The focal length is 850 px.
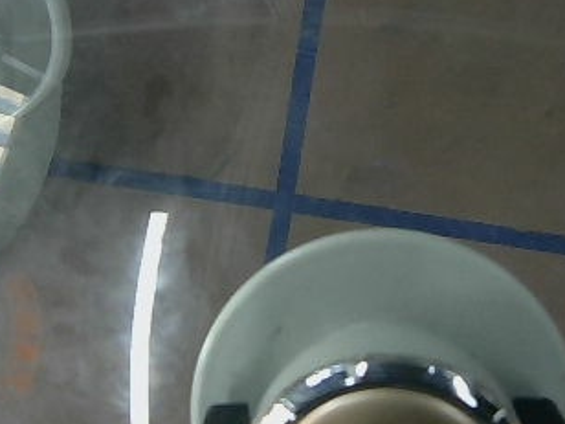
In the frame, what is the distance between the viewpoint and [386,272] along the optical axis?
154 millimetres

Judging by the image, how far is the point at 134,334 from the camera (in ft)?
0.734

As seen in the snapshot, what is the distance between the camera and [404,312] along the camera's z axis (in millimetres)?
153

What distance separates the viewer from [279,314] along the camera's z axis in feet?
0.509

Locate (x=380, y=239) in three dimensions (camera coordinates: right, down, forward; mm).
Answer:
(18, 5, 155)

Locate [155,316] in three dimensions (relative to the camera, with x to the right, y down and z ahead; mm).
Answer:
(-33, 27, 225)

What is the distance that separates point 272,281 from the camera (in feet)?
0.511

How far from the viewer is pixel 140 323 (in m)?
0.224

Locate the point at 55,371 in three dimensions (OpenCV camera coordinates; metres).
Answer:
(-0.057, 0.040, 0.220)

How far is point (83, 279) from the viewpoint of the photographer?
0.721ft

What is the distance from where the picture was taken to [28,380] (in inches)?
8.58

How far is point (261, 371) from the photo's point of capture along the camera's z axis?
0.155 metres

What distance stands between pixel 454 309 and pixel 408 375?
0.079 feet
